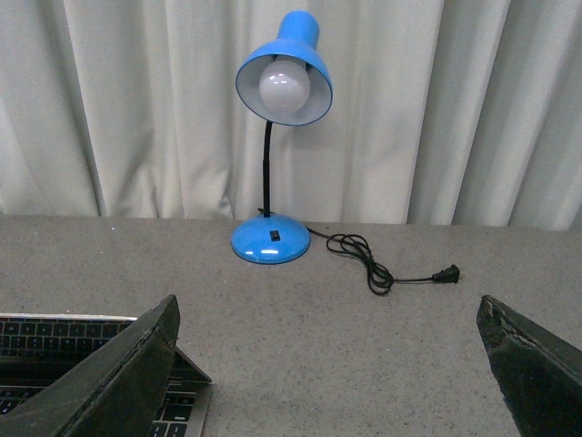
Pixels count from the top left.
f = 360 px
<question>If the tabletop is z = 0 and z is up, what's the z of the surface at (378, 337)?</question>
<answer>0.0 cm.</answer>
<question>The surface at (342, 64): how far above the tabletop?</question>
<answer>28.3 cm.</answer>
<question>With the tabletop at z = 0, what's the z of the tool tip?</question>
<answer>28.6 cm.</answer>
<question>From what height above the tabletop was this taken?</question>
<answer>35.6 cm.</answer>
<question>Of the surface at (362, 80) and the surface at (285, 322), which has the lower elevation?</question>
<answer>The surface at (285, 322).</answer>
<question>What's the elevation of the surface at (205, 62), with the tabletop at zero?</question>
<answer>28.8 cm.</answer>
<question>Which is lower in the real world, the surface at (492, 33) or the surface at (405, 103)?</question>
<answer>The surface at (405, 103).</answer>
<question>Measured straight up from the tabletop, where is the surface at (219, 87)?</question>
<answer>24.9 cm.</answer>
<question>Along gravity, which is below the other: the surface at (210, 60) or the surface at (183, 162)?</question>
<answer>The surface at (183, 162).</answer>
